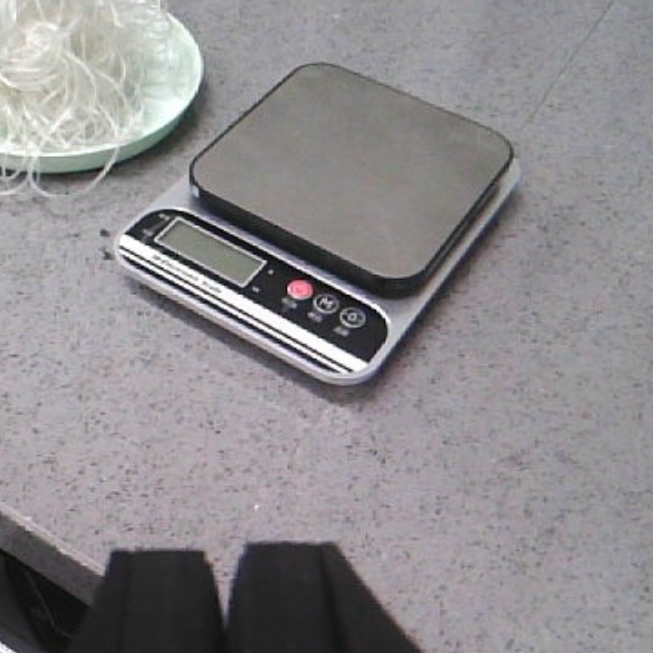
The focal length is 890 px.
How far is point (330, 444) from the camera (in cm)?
40.2
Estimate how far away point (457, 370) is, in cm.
43.4
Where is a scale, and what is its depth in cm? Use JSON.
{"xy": [321, 222], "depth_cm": 44.2}
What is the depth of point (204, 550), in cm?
36.1
